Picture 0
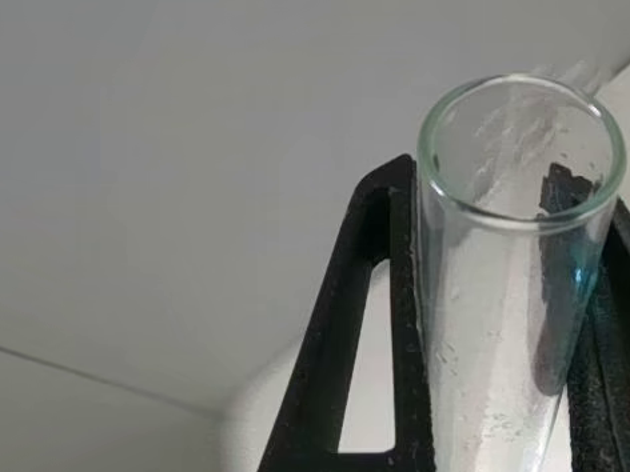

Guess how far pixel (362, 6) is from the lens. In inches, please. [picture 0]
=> I'd say 15.7 inches.
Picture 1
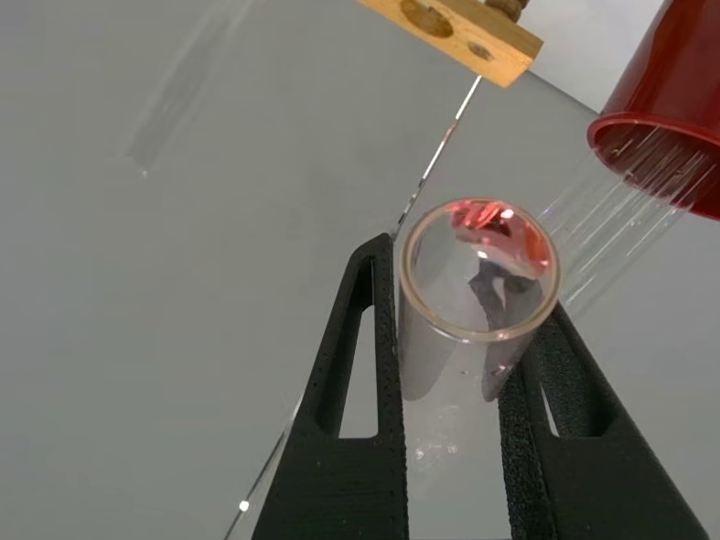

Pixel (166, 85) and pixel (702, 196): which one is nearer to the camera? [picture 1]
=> Pixel (702, 196), I think.
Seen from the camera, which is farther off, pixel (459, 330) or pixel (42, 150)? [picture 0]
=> Looks like pixel (42, 150).
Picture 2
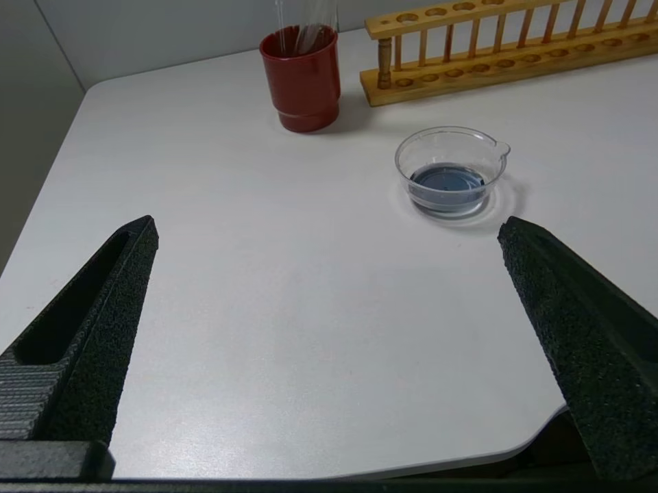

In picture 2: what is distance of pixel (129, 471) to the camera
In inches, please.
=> Approximately 10.5 inches.
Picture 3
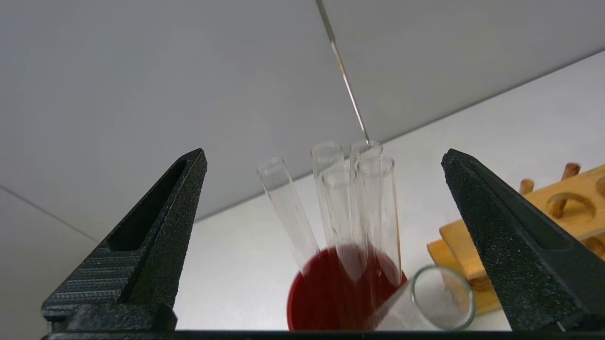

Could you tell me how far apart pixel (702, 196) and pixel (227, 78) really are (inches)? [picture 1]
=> Somewhere around 12.2 inches.
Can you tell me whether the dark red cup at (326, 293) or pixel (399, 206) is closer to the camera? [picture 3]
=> The dark red cup at (326, 293).
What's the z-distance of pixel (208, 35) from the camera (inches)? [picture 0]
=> Maybe 15.8 inches.
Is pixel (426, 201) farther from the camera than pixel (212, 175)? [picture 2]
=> no
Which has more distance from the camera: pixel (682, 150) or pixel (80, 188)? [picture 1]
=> pixel (80, 188)
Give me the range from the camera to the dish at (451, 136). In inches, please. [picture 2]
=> Depth: 16.8 inches.
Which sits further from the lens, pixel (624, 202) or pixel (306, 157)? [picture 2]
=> Pixel (306, 157) is deeper.
